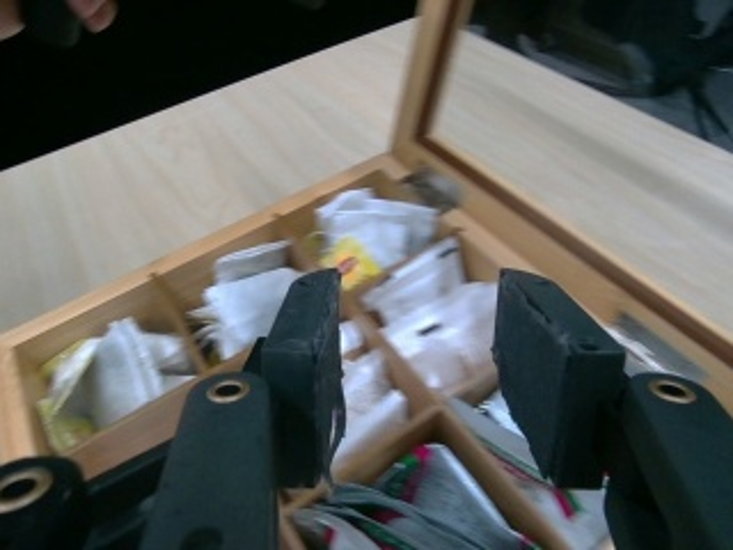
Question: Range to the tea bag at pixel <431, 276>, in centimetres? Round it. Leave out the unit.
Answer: 25

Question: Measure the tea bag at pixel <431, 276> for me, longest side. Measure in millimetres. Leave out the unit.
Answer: 53

